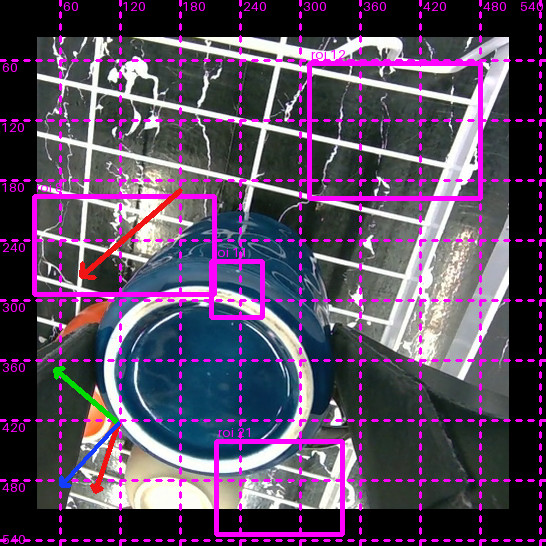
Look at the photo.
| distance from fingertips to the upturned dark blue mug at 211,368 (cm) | 3 |
